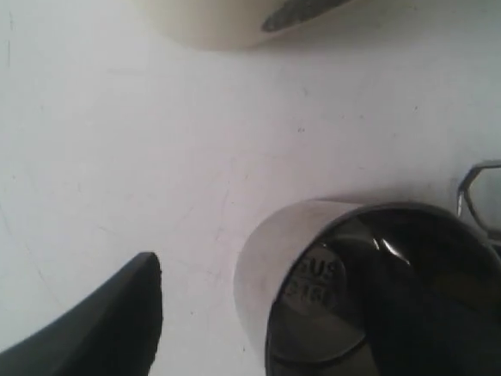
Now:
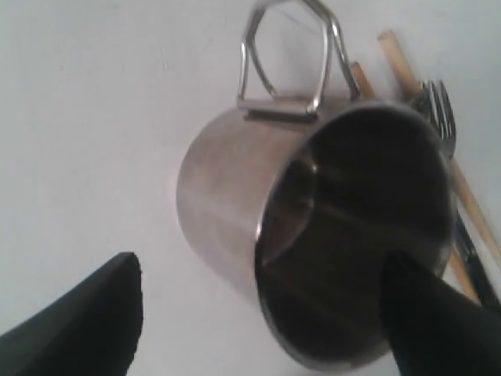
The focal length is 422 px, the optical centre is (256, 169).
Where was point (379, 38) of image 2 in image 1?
out of view
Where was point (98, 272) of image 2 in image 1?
on the gripper
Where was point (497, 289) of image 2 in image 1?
out of view
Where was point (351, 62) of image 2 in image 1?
out of view
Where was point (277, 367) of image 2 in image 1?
out of view
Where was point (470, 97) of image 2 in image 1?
out of view
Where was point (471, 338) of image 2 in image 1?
on the gripper
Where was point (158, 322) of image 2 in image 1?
out of view
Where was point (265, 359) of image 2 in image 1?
out of view
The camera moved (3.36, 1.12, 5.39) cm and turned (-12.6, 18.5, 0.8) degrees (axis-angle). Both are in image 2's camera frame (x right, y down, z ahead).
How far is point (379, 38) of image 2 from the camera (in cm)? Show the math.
In image 1: out of view, so can't triangulate
Depth by eye ≈ 23.2 cm
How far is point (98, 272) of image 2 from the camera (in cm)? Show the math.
In image 1: it moves with the camera, so can't triangulate
Depth by eye ≈ 10.2 cm
